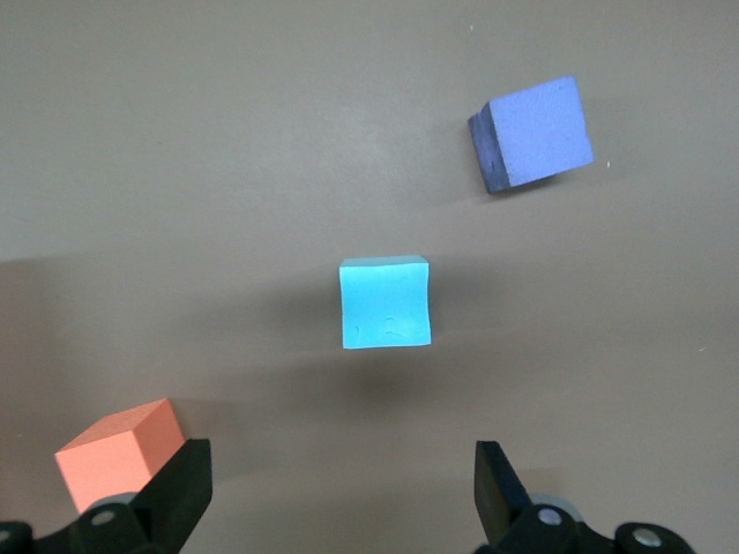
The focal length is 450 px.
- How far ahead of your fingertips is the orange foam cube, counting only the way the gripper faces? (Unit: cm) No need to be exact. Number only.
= 15
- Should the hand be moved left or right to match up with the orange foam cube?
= left
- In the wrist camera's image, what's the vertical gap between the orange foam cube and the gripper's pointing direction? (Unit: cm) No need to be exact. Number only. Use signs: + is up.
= -7
